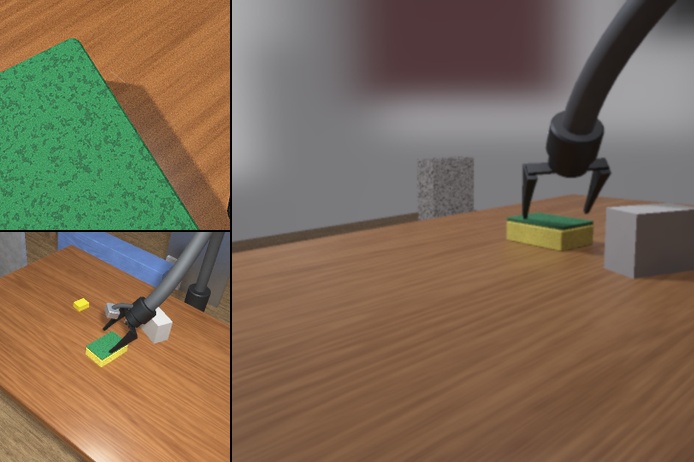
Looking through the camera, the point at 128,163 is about 10.2cm away.
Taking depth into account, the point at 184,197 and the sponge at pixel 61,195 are 6.4cm apart.
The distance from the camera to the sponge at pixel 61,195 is 9.8cm.
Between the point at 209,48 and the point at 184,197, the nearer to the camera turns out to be the point at 184,197.
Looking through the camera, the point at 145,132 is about 14.4cm away.
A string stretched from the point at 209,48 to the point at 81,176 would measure 10.5cm.
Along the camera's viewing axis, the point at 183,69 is 15.6cm out.
